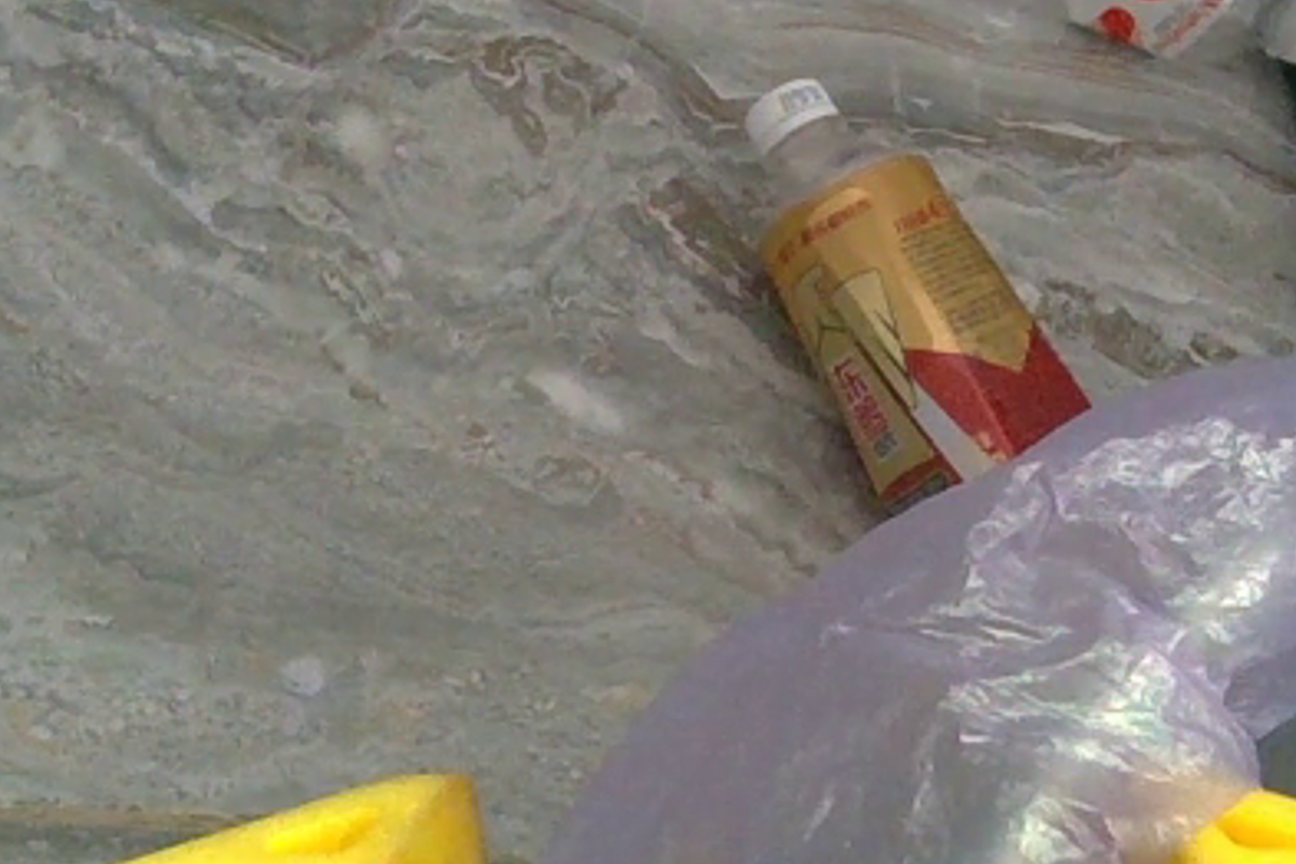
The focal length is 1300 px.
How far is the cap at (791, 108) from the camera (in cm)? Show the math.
Real span ≈ 3.1 cm
Edge pixels: (746, 134), (827, 89)
Apparent span = √((827 − 746)² + (134 − 89)²) = 93 px
Depth = focal length × real span / apparent span = 1300 × 3.1 / 93 = 43.3 cm
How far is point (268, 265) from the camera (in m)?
0.382
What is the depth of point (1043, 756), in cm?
8.2
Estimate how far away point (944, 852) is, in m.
0.080
